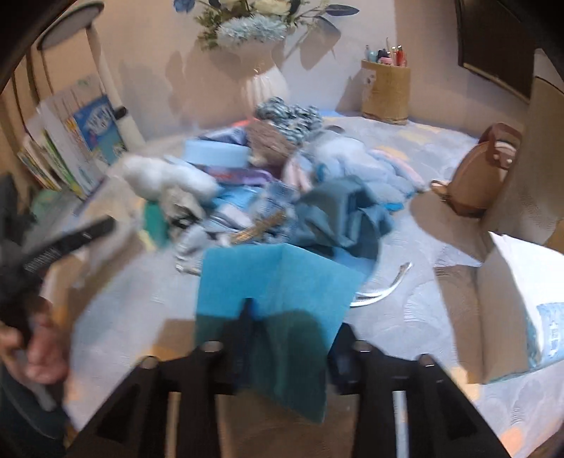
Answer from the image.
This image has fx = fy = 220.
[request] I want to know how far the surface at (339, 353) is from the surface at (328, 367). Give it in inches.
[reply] 0.4
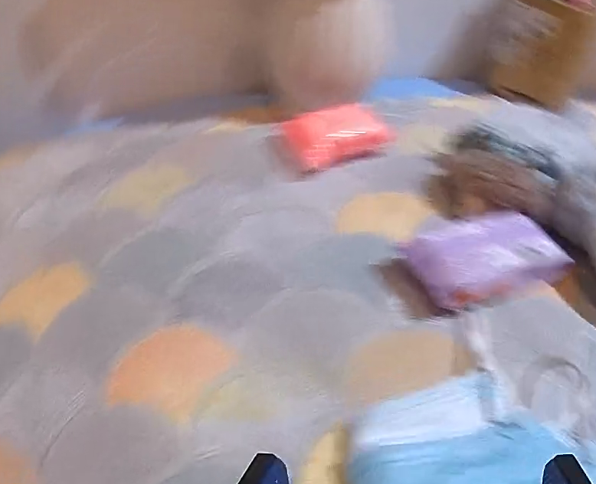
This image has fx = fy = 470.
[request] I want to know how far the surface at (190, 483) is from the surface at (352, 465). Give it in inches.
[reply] 2.3
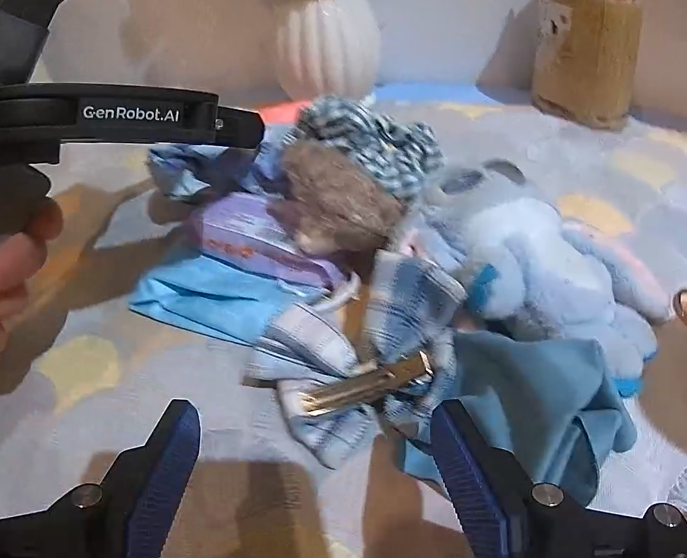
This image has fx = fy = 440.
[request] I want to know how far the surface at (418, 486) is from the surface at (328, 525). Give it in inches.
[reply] 1.3
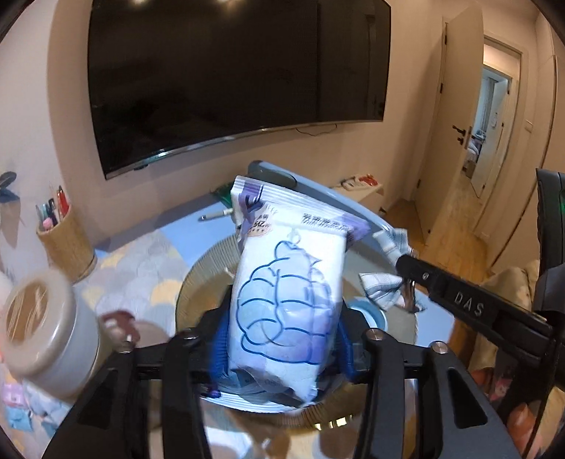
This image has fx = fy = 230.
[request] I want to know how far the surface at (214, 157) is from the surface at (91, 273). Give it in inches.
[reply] 14.7
